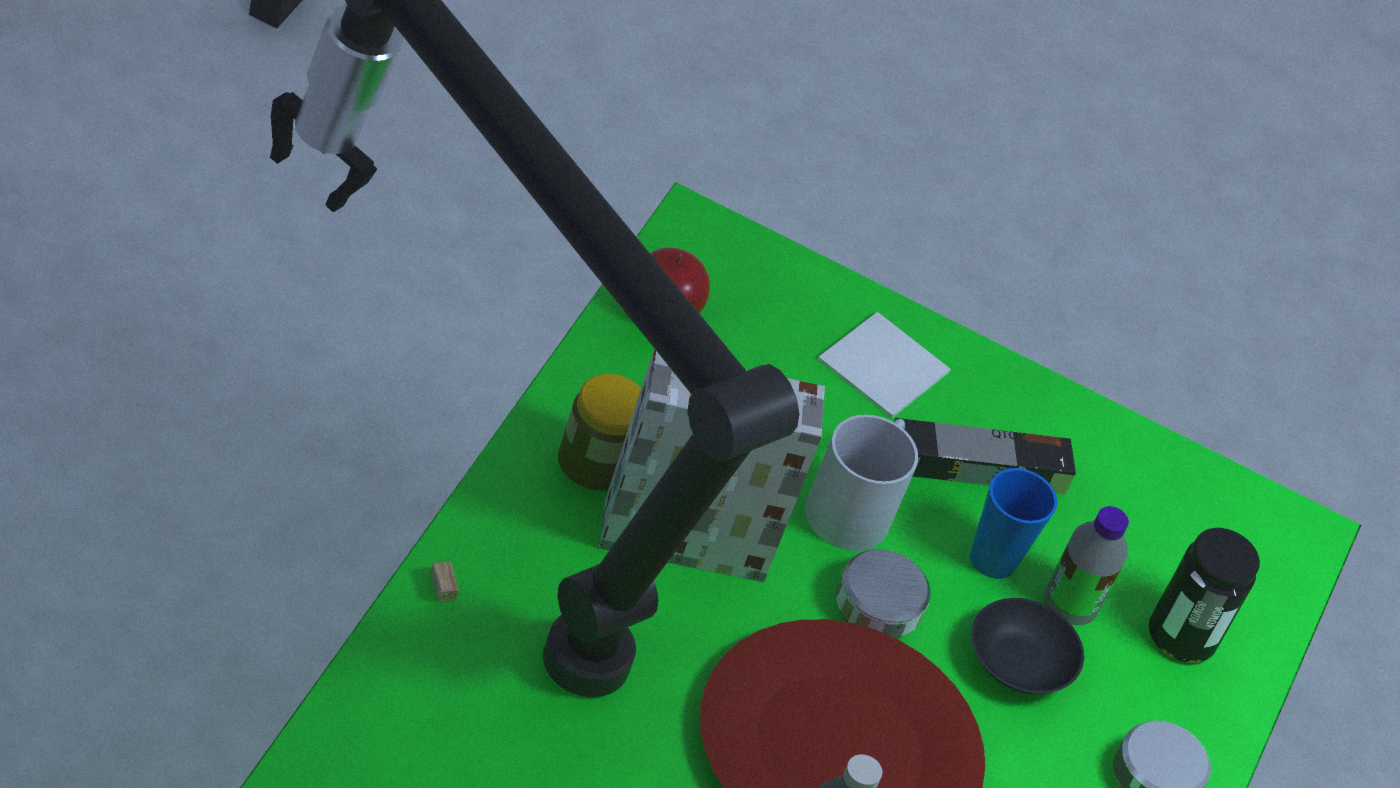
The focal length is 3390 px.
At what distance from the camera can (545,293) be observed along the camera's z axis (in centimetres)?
458.9

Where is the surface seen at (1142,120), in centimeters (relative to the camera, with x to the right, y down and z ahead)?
(66.5, -41.1, 510.1)

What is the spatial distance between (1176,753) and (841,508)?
15.14 inches

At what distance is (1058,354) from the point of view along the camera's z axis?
4.74 meters

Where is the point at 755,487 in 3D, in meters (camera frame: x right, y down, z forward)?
(0.050, 0.085, 3.080)

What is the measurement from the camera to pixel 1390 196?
5116 millimetres

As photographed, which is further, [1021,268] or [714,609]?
[1021,268]

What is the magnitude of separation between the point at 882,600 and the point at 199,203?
1.69m

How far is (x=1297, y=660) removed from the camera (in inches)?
128.63

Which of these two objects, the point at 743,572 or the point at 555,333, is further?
the point at 555,333

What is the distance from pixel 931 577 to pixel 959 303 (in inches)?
61.52

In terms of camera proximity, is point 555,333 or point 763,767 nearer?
point 763,767

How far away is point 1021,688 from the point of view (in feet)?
10.27

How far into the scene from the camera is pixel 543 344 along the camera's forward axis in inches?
178.24

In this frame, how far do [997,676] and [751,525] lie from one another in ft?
0.88

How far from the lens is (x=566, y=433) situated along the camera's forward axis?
3.18 metres

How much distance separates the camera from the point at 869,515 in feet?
10.47
